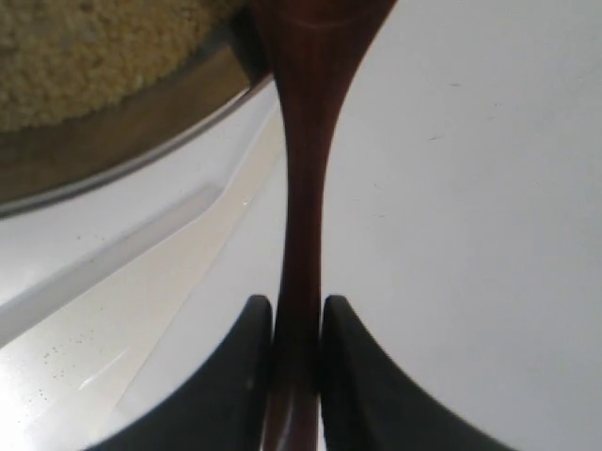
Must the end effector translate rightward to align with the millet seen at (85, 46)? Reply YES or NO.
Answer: NO
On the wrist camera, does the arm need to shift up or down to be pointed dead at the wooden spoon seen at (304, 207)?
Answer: Up, toward the wooden spoon seen at (304, 207).
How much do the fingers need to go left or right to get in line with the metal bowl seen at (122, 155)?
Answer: 3.2 cm to the left, roughly.
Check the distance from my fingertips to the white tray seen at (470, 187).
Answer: It's 31.3 cm.
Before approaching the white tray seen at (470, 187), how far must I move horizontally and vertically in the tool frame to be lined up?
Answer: Move the gripper 14.9 cm to the right and 5.1 cm down.
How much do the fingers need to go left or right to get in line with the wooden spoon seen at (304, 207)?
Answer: My estimate is 0.2 cm to the right.
